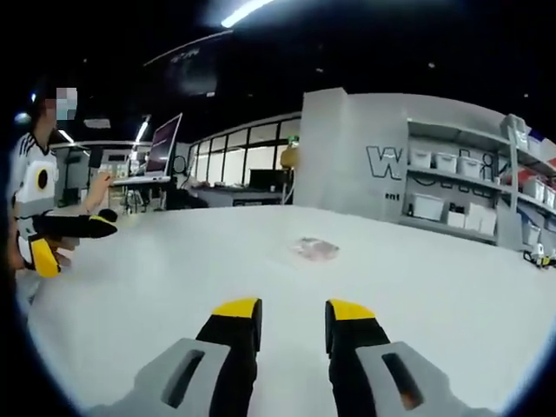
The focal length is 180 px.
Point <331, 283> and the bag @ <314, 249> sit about 104 mm from each other.
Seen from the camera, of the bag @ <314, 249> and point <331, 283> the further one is the bag @ <314, 249>.
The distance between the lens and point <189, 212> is 639 mm.
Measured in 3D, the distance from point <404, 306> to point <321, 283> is 119 mm.
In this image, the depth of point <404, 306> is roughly 176 mm.
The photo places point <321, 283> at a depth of 237 mm.
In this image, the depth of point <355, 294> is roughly 209 mm.
